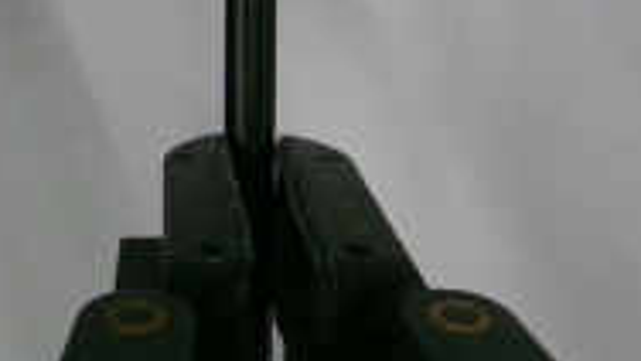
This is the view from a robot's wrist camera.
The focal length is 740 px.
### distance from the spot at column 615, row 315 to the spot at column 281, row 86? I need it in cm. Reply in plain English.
Between the spot at column 615, row 315 and the spot at column 281, row 86, the distance is 8.9 centimeters.

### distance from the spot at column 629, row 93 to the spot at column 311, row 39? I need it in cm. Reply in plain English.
Between the spot at column 629, row 93 and the spot at column 311, row 39, the distance is 7.2 centimeters.

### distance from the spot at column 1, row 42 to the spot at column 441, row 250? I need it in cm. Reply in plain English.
Between the spot at column 1, row 42 and the spot at column 441, row 250, the distance is 12.1 centimeters.

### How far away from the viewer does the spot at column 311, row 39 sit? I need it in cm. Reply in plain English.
The camera's distance to the spot at column 311, row 39 comes out to 18.2 centimeters.

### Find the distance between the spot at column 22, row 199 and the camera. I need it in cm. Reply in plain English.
The spot at column 22, row 199 lies at roughly 17.7 centimeters from the camera.

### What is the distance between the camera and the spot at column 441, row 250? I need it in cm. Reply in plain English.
Relative to the camera, the spot at column 441, row 250 sits at a depth of 17.6 centimeters.

